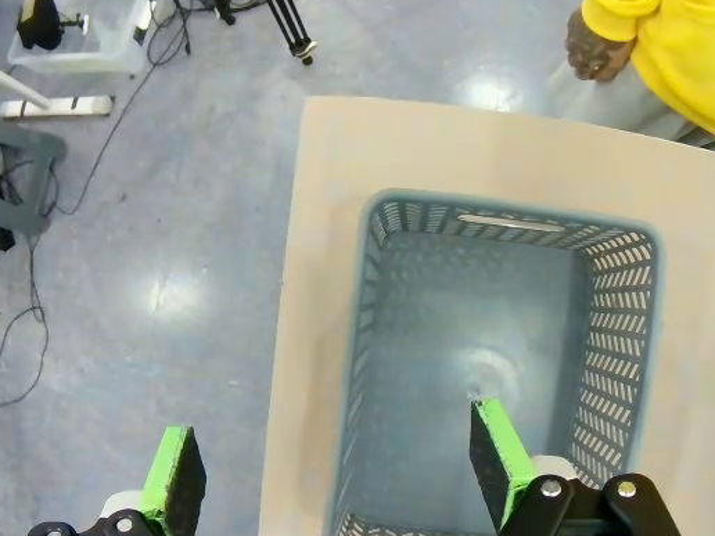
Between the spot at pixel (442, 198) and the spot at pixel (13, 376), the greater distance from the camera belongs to the spot at pixel (13, 376).
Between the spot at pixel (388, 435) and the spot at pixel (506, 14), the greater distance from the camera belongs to the spot at pixel (506, 14).
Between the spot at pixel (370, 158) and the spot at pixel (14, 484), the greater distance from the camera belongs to the spot at pixel (14, 484).
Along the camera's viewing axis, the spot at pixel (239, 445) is 1.34 m out.
